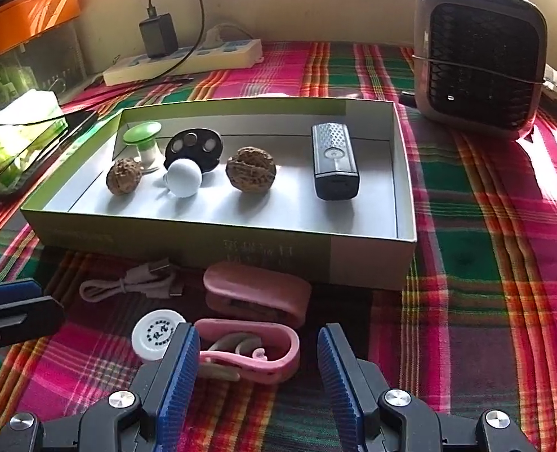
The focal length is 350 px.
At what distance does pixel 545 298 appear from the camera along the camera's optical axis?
0.484 feet

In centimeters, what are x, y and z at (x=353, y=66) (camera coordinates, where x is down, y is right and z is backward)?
(-21.2, 10.2, -41.7)

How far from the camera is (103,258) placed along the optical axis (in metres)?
0.20

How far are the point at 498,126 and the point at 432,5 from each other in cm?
11.4

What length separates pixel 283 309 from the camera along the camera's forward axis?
14.1 centimetres

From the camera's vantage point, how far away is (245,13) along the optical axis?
50.3cm

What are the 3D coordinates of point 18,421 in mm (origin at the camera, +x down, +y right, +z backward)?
(46, -61, -55)

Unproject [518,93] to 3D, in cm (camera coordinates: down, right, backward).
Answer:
(-11.0, 19.7, -21.8)

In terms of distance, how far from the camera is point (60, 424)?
6.3 centimetres

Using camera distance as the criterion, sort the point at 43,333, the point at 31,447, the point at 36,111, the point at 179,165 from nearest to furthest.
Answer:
the point at 31,447
the point at 43,333
the point at 179,165
the point at 36,111

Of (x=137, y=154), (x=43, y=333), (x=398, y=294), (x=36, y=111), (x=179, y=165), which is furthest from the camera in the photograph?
(x=36, y=111)

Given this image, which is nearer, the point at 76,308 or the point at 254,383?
the point at 254,383

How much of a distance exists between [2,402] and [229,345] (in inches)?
5.40

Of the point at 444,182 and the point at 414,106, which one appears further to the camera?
the point at 414,106

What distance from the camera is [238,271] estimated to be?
15.3cm

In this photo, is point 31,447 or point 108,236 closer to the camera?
point 31,447

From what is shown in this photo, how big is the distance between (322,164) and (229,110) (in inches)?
4.29

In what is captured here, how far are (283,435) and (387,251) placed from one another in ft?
0.29

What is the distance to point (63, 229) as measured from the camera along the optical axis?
0.620 feet

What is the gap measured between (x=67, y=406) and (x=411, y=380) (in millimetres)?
160

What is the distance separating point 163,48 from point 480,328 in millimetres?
525

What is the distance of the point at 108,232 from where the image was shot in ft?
0.59

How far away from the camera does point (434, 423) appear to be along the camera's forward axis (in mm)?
65
